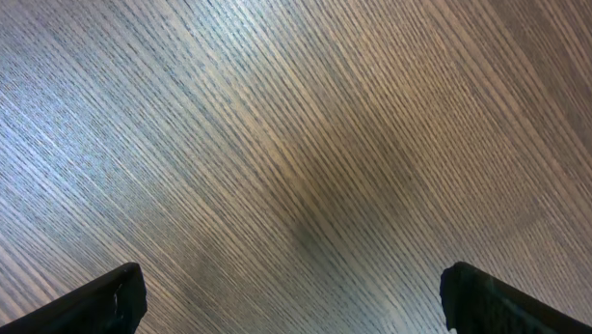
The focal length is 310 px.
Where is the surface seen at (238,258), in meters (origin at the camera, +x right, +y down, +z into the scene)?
(-0.028, 0.045, 0.155)

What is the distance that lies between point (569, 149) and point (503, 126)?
35 mm

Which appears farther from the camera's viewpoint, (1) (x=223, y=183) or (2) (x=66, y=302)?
(1) (x=223, y=183)

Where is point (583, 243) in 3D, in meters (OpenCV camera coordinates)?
(0.148, 0.039, 0.157)

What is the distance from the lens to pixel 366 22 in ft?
0.439

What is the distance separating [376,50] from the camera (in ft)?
0.447

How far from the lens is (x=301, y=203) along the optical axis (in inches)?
5.90

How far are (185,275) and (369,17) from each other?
0.148 meters

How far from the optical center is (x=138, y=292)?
0.093 metres

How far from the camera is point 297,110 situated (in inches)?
5.55

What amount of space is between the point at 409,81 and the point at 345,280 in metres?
0.101

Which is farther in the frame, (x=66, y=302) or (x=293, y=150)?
(x=293, y=150)

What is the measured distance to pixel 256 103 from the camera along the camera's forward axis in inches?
5.51

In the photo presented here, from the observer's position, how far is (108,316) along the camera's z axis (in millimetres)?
78

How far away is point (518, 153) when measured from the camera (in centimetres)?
14.7

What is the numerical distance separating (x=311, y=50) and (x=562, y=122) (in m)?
0.122

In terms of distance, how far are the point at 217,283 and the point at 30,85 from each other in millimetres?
123

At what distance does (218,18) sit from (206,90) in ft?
0.099

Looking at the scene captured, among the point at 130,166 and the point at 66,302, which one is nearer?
the point at 66,302

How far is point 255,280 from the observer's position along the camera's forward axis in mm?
158

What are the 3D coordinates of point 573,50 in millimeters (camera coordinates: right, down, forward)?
(124, -52, 137)
